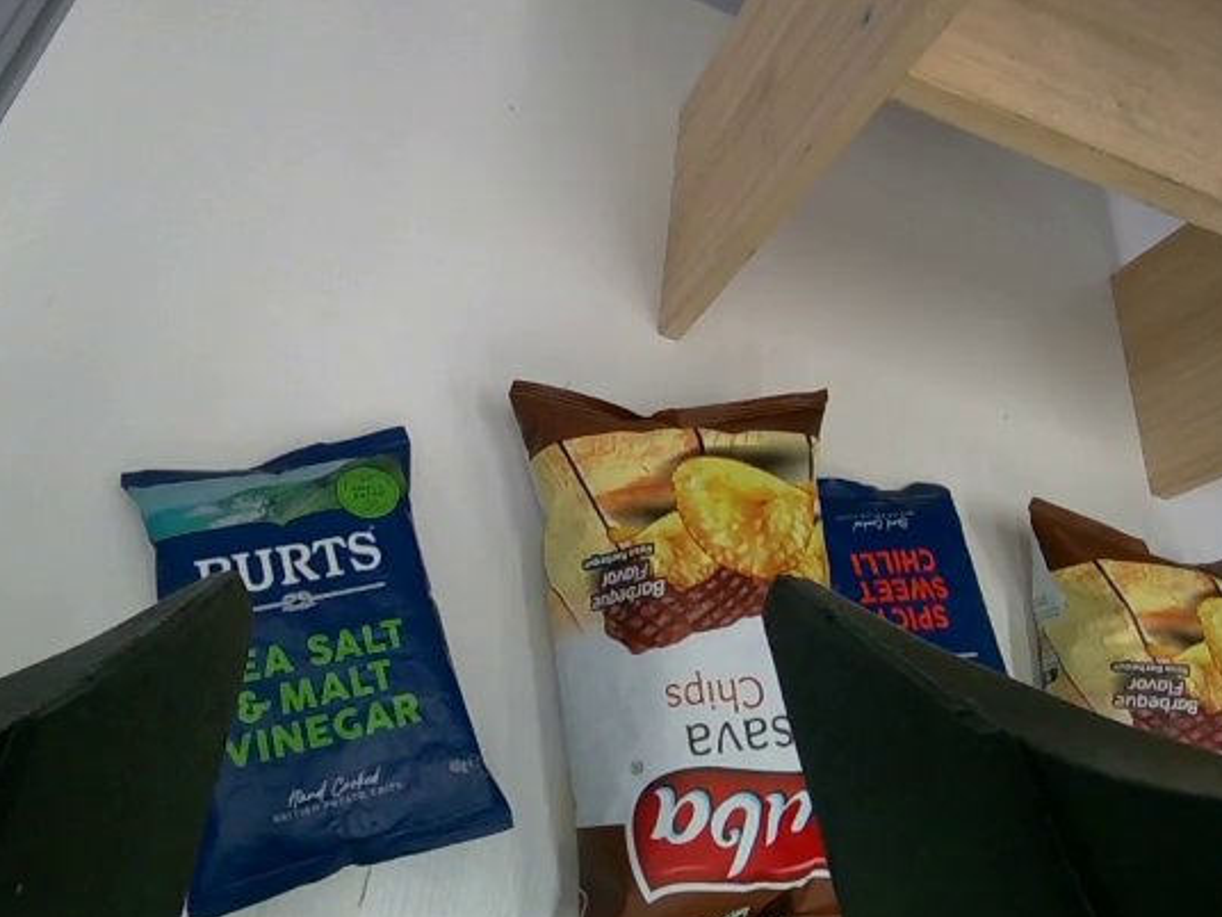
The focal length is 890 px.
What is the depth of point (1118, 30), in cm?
43.3
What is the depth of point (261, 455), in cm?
44.3
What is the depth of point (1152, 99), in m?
0.416
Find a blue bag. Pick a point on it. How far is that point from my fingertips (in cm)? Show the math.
Where the fingertips would meet: pixel (514, 596), depth: about 14.9 cm
Blue bag: pixel (352, 767), depth: about 37.2 cm
Forward = object depth - fingertip depth = 37.2 - 14.9 = 22.3 cm
Right of the fingertips: about -7.1 cm
Down from the fingertips: about 10.1 cm
Total distance = sqrt(forward^2 + right^2 + down^2) = sqrt(22.3^2 + (-7.1)^2 + 10.1^2) = 25.5 cm
